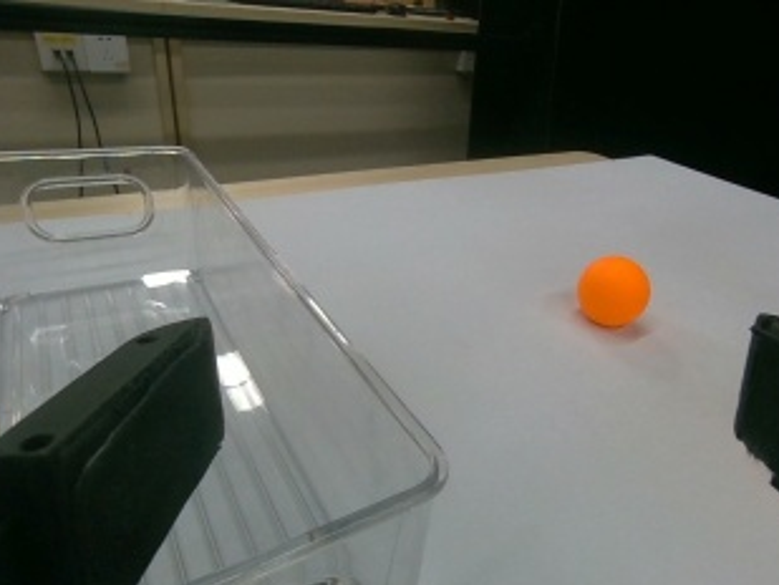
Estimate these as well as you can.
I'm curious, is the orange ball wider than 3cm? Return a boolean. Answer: true
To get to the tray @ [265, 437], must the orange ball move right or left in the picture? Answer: left
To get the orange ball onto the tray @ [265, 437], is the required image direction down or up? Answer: down
